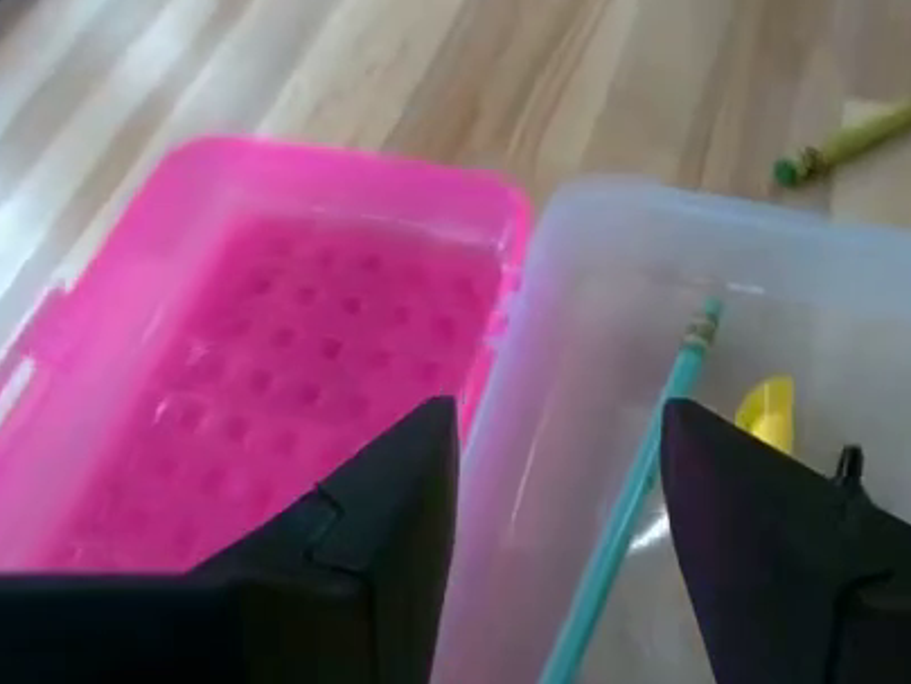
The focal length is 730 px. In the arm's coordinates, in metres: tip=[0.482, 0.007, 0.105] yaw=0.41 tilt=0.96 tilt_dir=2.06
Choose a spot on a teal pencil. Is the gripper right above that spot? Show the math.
Teal pencil: pixel (623, 520)
Going straight down, the gripper lands at: (587, 602)
Error right in the picture ≈ 0.012 m
Error up in the picture ≈ 0.022 m
Picture right, in the arm's axes = (cos(yaw), sin(yaw)) = (cos(0.41), sin(0.41)) = (0.917, 0.399)
Picture up, in the arm's axes = (-sin(yaw), cos(yaw)) = (-0.399, 0.917)
Move = error right · picture right + error up · picture up = 0.012 · (0.917, 0.399) + 0.022 · (-0.399, 0.917) = (0.002, 0.025) m
New position = tip + move = (0.482, 0.007) + (0.002, 0.025) = (0.484, 0.032) m
Length of the move = √(0.002² + 0.025²) = 0.025 m
Lined up (within 0.02 m)? 0.025 ≥ 0.02, so no
